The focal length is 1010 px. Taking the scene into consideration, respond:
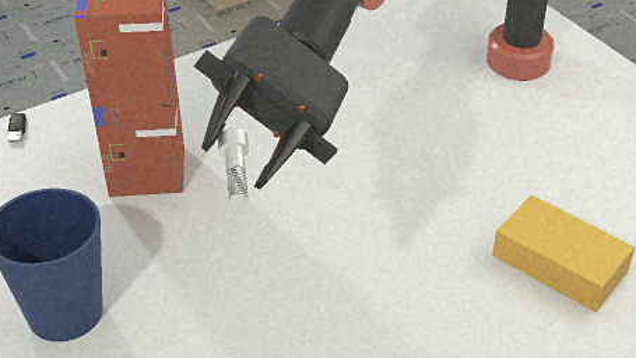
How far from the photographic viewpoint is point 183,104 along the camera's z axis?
1059mm

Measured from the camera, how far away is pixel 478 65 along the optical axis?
1.111 metres

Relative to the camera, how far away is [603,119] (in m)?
1.039

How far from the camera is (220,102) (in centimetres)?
64.3

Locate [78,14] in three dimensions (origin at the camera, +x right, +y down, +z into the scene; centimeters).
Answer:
(-19.0, -13.1, 82.4)

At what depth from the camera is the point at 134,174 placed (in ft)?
3.080

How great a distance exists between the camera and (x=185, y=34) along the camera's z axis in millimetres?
2383

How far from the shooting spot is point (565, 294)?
85.7cm

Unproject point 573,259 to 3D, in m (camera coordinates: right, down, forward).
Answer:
(0.217, 0.068, 0.846)

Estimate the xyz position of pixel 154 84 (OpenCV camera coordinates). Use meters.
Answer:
(-0.138, -0.080, 0.874)

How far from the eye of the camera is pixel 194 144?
3.318ft

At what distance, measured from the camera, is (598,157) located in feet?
3.261
